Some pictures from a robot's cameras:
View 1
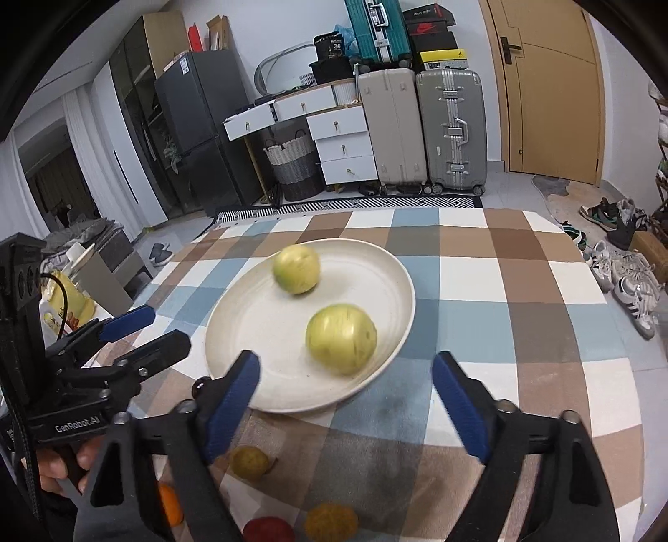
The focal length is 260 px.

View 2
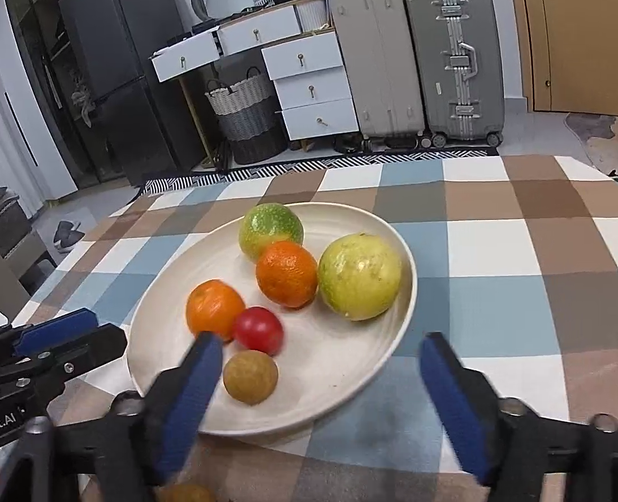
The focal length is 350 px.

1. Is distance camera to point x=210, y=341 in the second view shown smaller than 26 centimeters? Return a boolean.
True
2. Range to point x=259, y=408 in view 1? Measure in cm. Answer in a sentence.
Point x=259, y=408 in view 1 is at a depth of 17.1 centimeters.
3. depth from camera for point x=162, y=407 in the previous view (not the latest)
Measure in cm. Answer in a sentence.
The photo places point x=162, y=407 in the previous view (not the latest) at a depth of 21.7 centimeters.
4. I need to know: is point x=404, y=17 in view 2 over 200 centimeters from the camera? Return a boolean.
False
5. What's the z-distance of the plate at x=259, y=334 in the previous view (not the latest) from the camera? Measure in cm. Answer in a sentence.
From the look of it, the plate at x=259, y=334 in the previous view (not the latest) is 26.6 centimeters from the camera.
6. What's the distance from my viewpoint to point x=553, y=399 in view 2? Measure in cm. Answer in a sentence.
Point x=553, y=399 in view 2 is at a depth of 14.6 centimeters.
